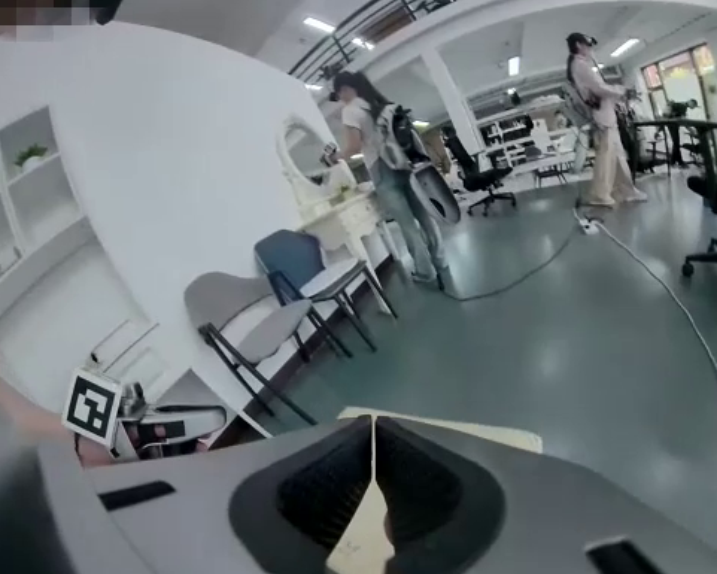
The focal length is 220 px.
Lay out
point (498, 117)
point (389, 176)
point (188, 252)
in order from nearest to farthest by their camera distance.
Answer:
point (188, 252) < point (389, 176) < point (498, 117)

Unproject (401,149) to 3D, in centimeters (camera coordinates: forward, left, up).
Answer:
(129.4, -25.6, 85.8)

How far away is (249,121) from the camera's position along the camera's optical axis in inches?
60.32

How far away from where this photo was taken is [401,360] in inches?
42.99

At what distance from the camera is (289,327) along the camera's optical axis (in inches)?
35.53

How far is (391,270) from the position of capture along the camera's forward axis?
2.236 m

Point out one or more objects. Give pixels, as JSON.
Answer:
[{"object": "cushion", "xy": [491, 437]}]

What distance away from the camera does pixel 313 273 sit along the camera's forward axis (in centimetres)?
147.0

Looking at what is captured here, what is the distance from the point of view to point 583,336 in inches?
26.61

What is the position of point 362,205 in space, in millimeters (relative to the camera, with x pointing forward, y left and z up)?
(1480, -26, 549)

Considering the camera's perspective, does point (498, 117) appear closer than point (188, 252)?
No

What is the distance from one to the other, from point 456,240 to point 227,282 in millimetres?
2085

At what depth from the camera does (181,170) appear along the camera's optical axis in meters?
1.136

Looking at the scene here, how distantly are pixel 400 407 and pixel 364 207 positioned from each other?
122.7 centimetres

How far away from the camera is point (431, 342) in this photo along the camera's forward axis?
1.109 meters

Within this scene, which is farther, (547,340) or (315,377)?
(315,377)

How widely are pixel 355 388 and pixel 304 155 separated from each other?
1.916 metres

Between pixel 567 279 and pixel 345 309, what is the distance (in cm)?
128.1
